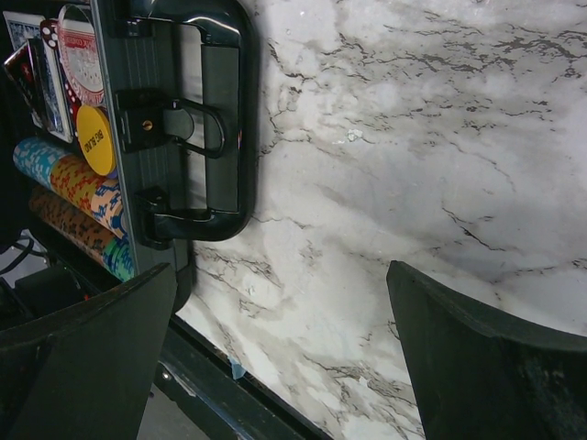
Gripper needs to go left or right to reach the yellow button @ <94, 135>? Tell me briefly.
Should be left.
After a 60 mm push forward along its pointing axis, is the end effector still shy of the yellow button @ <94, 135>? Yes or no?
Yes.
